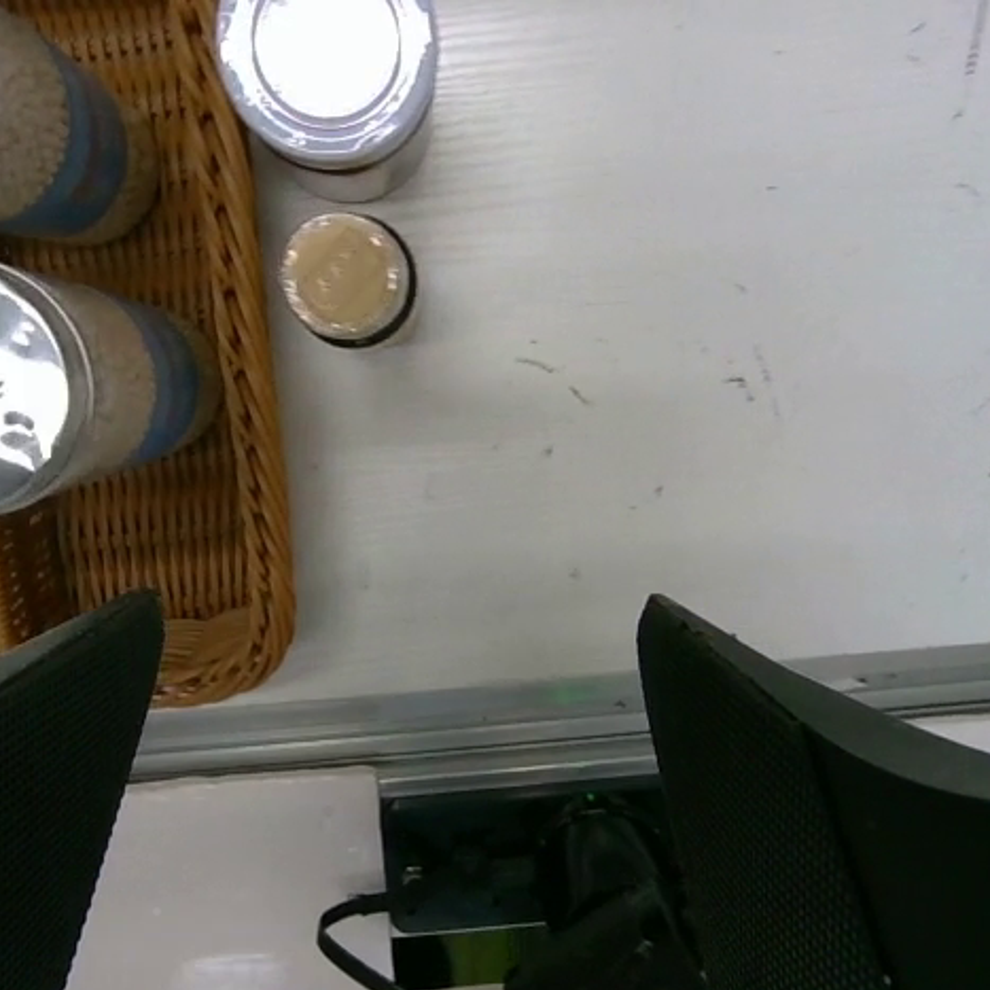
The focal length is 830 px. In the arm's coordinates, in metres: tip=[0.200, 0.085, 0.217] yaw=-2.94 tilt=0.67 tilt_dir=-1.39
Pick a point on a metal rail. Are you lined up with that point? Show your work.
Metal rail: pixel (600, 711)
Spot straight below the gripper: (409, 453)
Offset right in the image ≈ 0.090 m
Offset up in the image ≈ -0.121 m
Image right, in the arm's axes = (cos(yaw), sin(yaw)) = (cos(-2.94), sin(-2.94)) = (-0.980, -0.200)
Image up, in the arm's axes = (-sin(yaw), cos(yaw)) = (0.200, -0.980)
Move = offset right × image right + offset up × image up = 0.090 × (-0.980, -0.200) + (-0.121) × (0.200, -0.980) = (-0.112, 0.101) m
Target = tip + move = (0.200, 0.085) + (-0.112, 0.101) = (0.088, 0.186) m
Length of the move = √((-0.112)² + 0.101²) = 0.151 m
Lined up (within 0.02 m)? 0.151 ≥ 0.02, so no
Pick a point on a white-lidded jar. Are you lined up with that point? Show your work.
White-lidded jar: pixel (323, 64)
Spot straight below the gripper: (409, 453)
Offset right in the image ≈ -0.023 m
Offset up in the image ≈ 0.122 m
Image right, in the arm's axes = (cos(yaw), sin(yaw)) = (cos(-2.94), sin(-2.94)) = (-0.980, -0.200)
Image up, in the arm's axes = (-sin(yaw), cos(yaw)) = (0.200, -0.980)
Move = offset right × image right + offset up × image up = -0.023 × (-0.980, -0.200) + 0.122 × (0.200, -0.980) = (0.047, -0.115) m
Target = tip + move = (0.200, 0.085) + (0.047, -0.115) = (0.247, -0.030) m
Length of the move = √(0.047² + (-0.115)²) = 0.124 m
Lined up (within 0.02 m)? 0.124 ≥ 0.02, so no
